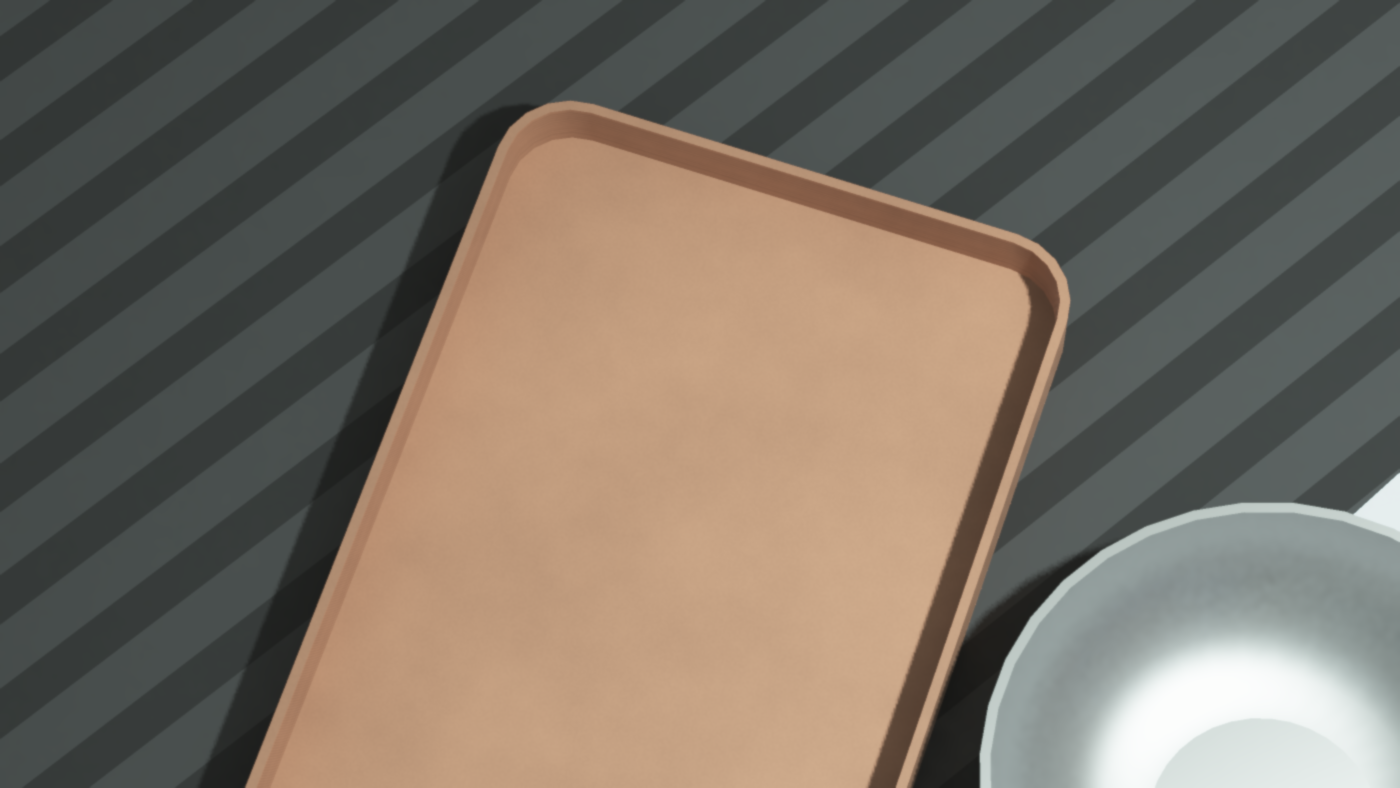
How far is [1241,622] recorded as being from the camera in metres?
1.576

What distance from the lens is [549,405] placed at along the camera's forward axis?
161.6 cm

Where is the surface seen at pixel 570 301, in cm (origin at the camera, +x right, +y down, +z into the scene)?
(-4.0, -2.9, 163.0)

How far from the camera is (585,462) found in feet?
5.278

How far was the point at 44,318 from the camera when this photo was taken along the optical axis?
1632mm

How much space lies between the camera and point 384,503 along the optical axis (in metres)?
1.604

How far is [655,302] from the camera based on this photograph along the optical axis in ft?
5.345

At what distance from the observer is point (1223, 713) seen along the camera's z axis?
1574mm

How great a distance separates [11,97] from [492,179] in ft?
0.530

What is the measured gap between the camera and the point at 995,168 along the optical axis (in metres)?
1.650

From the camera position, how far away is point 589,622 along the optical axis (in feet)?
5.212

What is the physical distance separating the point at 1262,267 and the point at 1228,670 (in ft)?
0.451

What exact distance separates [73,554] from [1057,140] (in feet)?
1.102

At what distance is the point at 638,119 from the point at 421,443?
123mm

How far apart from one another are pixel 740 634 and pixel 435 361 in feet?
0.426

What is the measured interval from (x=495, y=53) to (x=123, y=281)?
140 mm

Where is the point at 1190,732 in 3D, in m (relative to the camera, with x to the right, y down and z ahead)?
(0.148, 0.102, 1.572)

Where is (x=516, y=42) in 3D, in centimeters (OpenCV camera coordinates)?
(-5.9, -11.2, 166.8)
